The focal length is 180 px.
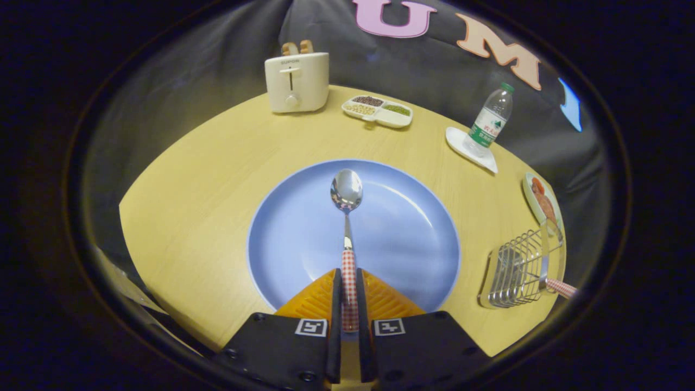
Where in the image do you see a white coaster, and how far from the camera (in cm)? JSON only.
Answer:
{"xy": [484, 158], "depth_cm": 32.6}

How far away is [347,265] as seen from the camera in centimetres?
14.7

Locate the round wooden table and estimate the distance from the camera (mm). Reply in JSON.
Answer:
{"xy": [206, 217], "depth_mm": 179}

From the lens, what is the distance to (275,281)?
0.138 meters

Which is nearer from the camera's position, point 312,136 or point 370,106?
point 312,136

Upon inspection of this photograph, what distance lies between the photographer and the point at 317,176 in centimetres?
20.8

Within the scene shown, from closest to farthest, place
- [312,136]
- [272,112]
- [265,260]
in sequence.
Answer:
[265,260], [312,136], [272,112]

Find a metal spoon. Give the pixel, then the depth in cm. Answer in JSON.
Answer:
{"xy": [347, 191], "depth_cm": 20.2}

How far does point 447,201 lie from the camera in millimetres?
232

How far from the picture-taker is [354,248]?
172 millimetres

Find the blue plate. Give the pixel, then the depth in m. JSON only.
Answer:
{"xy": [407, 239], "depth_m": 0.181}

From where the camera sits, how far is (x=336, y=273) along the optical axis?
0.432ft

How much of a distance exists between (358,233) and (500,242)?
0.227 m

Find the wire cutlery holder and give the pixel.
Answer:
[516, 269]

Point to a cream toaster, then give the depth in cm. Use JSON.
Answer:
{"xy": [297, 81], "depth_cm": 26.8}

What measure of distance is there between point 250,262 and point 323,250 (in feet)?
0.239

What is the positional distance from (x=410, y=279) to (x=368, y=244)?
60mm

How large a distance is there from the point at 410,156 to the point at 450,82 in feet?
1.456

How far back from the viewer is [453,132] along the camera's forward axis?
0.375 meters

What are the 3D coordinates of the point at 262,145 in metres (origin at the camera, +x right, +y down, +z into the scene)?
(-0.157, -0.115, 0.273)

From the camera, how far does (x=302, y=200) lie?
196 millimetres

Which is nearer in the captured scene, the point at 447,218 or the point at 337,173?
the point at 447,218

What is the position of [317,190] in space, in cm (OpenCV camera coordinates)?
(-4.0, -1.6, 20.6)
